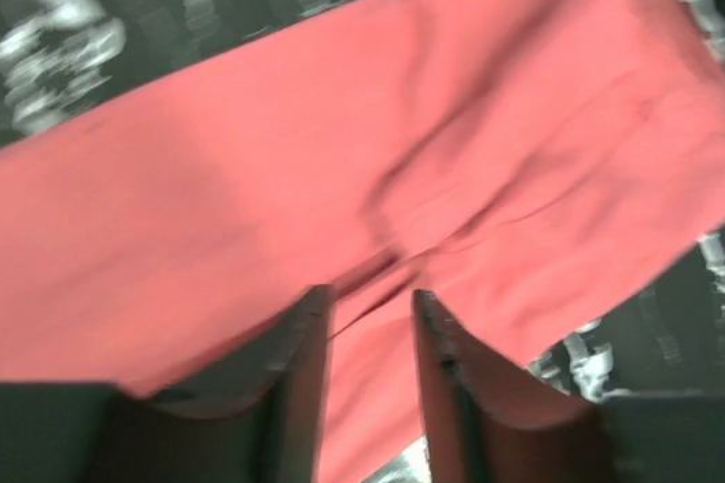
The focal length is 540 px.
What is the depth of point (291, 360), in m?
0.091
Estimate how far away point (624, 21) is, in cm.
31.9
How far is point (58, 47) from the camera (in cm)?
27.3
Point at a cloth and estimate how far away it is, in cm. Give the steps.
Position in the image: (508, 132)
Edge pixels: (262, 39), (415, 384)
Size in the image = sqrt((415 - 262)**2 + (384 - 39)**2) = 377 px
Real size ~ 21.0 cm
Distance = focal length * real size / size in the image = 540 * 21.0 / 377 = 30.1 cm
